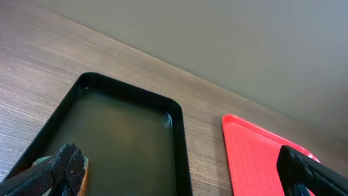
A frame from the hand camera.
### Should the end effector go left or right so it's aligned with the black rectangular tray located at x=126, y=136? Use a full sentence.
Horizontally, the black rectangular tray located at x=126, y=136 is offset from the gripper to the left.

### Looking down the gripper's axis, how far ahead of the tips is the black rectangular tray located at x=126, y=136? No need to be exact. Use a full sentence.
The along-axis distance from the fingertips to the black rectangular tray located at x=126, y=136 works out to 17 cm.

